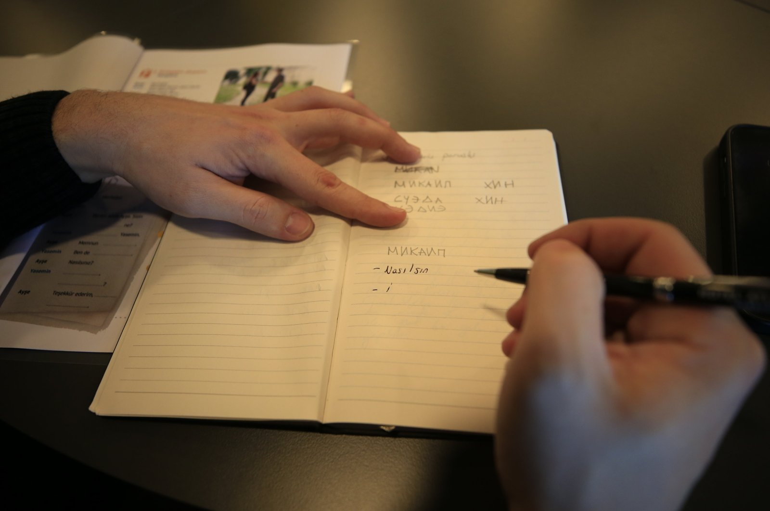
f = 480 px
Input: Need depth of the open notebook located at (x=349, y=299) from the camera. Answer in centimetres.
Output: It's roughly 23.6 centimetres from the lens.
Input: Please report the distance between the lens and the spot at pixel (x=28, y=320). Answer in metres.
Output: The spot at pixel (x=28, y=320) sits about 0.245 metres away.
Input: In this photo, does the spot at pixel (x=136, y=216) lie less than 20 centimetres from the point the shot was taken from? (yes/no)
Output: no
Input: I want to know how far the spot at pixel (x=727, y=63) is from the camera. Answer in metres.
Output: 0.309 metres or so.
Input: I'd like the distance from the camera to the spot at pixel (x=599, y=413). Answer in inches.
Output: That's 5.6 inches.
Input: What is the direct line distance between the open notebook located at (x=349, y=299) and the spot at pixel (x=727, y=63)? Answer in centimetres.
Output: It comes to 29.0 centimetres.
